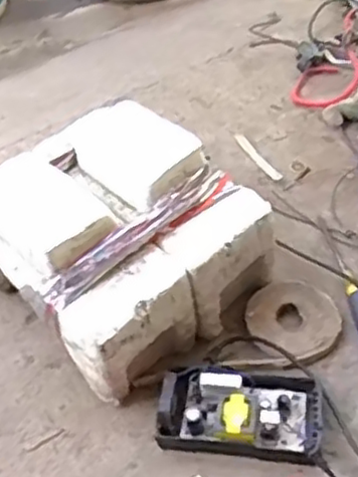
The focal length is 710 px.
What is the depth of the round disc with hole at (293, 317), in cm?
87.1
